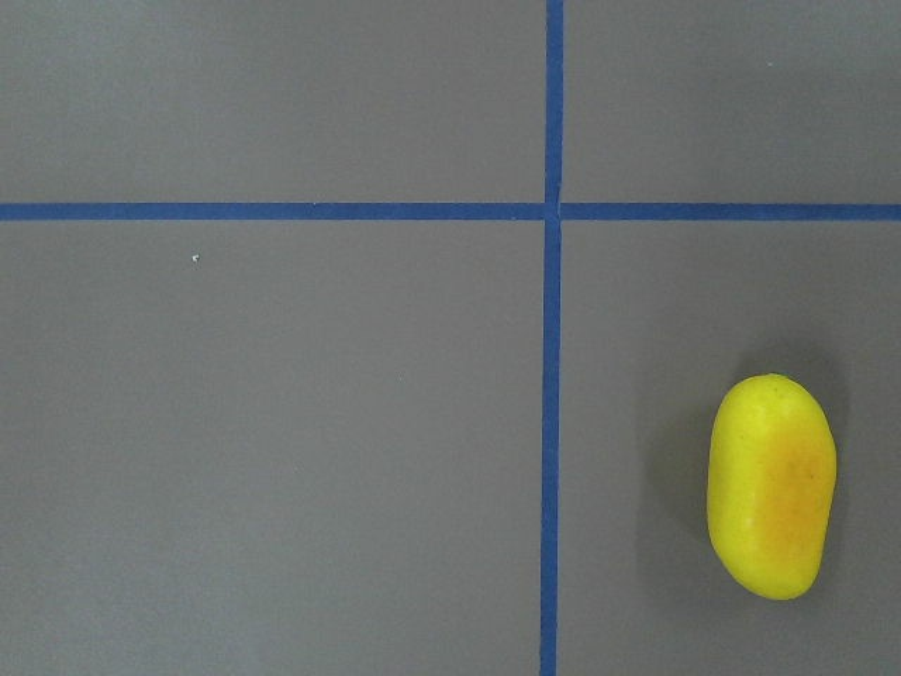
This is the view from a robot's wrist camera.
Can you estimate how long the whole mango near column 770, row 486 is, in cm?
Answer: That's around 11.6 centimeters.
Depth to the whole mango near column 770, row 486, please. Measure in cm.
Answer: About 33.1 centimeters from the camera.
